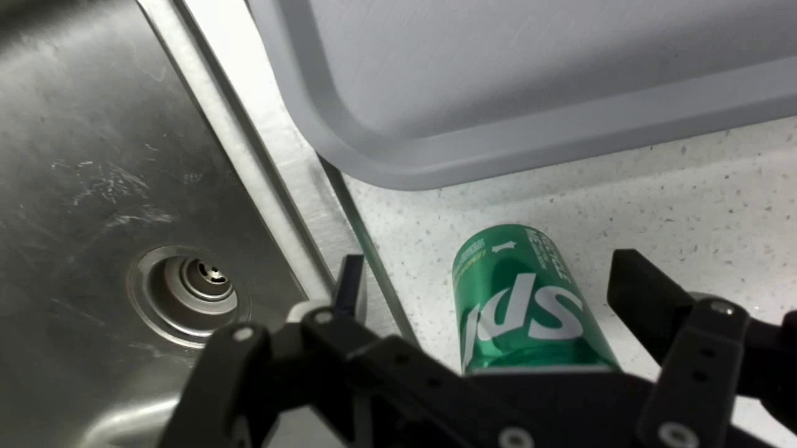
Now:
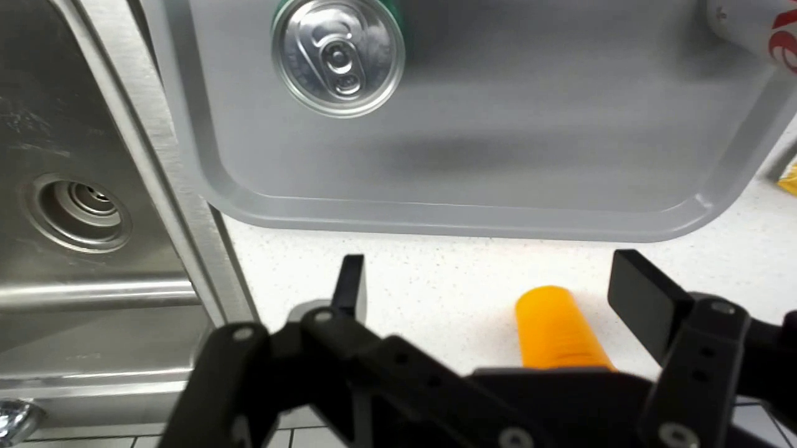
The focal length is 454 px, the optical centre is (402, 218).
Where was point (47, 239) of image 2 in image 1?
[163, 340]
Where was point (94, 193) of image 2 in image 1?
[208, 275]
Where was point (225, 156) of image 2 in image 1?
[343, 82]
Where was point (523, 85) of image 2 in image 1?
out of view
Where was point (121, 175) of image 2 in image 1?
[228, 232]
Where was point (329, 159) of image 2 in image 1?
[510, 37]
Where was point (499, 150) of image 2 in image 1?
out of view
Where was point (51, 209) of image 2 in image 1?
[162, 300]
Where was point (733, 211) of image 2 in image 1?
out of view
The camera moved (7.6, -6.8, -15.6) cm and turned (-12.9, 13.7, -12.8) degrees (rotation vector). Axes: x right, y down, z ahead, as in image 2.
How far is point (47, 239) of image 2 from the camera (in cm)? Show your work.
In image 1: (163, 340)
Lens distortion: small
Corrected for the turn = (163, 340) rotated by (12.9, -13.7, 12.8) degrees = (-4, 170)
Disparity in y = 170 - 239 = -69 px
Pixels from centre = 170 - 218 = -48 px
Depth = (focal length · move down - pixels from centre · move ahead) / disparity = (454 · (-6.8) - (-48) · (-15.6)) / (-69) = (-3087.2 - 748.8) / (-69) = -3836 / (-69) = 55.6 cm
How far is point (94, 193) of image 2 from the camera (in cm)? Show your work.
In image 1: (208, 275)
Lens distortion: small
Corrected for the turn = (208, 275) rotated by (12.9, -13.7, 12.8) degrees = (63, 108)
Disparity in y = 108 - 193 = -85 px
Pixels from centre = 108 - 218 = -110 px
Depth = (focal length · move down - pixels from centre · move ahead) / disparity = (454 · (-6.8) - (-110) · (-15.6)) / (-85) = (-3087.2 - 1716) / (-85) = -4803.2 / (-85) = 56.5 cm
